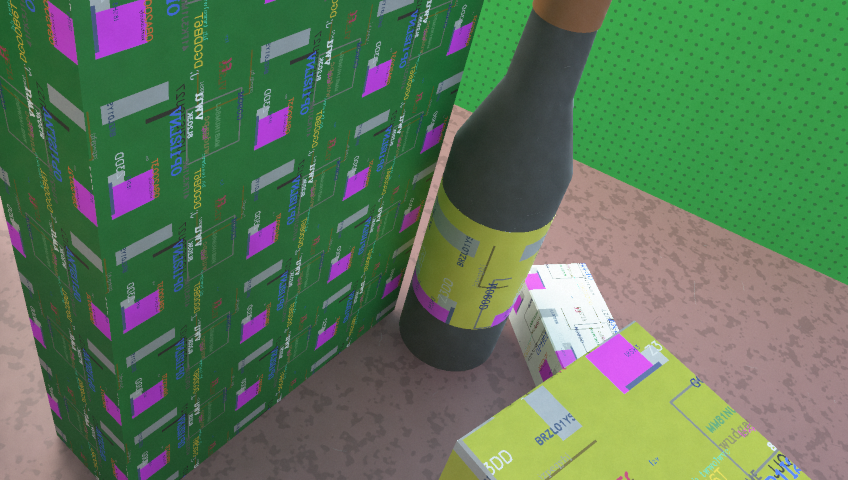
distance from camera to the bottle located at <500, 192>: 34.4 cm
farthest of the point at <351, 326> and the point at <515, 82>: the point at <351, 326>
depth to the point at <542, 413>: 19.0 cm
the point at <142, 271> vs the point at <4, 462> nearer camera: the point at <142, 271>
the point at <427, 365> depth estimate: 43.8 cm
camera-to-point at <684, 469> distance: 18.7 cm
